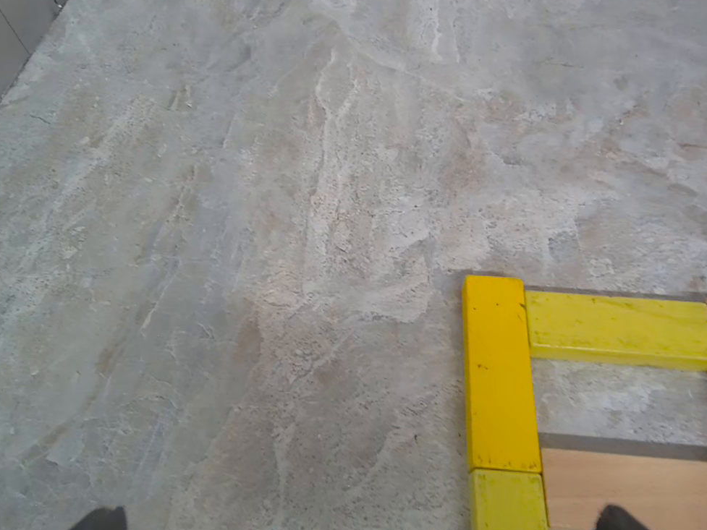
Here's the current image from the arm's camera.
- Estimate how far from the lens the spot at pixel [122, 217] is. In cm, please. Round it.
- 30 cm.
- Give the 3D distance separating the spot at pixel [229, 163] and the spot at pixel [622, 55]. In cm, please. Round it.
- 30 cm.
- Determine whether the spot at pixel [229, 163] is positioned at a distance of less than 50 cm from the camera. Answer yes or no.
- Yes.
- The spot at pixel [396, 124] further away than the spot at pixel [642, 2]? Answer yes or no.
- No.
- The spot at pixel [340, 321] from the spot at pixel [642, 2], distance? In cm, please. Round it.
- 35 cm.
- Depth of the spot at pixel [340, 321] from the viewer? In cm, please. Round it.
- 26 cm.
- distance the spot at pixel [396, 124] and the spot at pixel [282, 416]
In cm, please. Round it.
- 19 cm.
